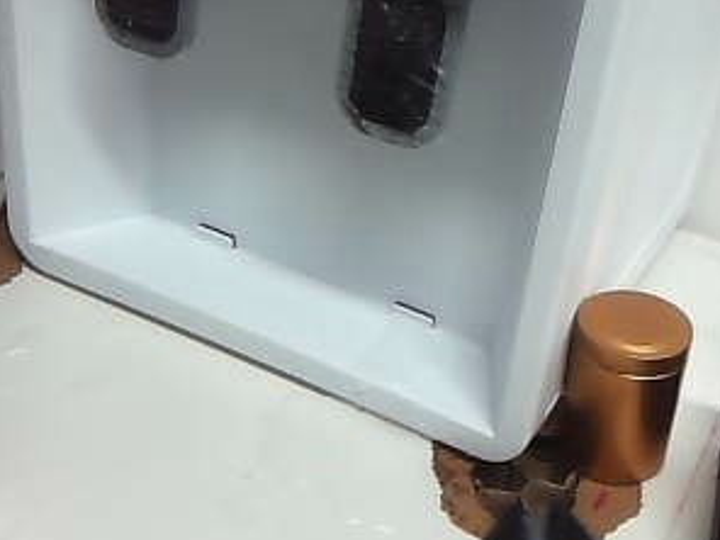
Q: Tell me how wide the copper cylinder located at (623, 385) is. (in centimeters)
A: About 4.4 cm, judging by the image.
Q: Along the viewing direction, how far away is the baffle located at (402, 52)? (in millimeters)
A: I'd estimate 370 mm.
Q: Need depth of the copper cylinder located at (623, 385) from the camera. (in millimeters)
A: 418 mm or so.
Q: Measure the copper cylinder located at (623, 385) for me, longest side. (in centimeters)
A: My estimate is 7.7 cm.
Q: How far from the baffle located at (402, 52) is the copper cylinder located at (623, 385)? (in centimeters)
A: I get 15.0 cm.
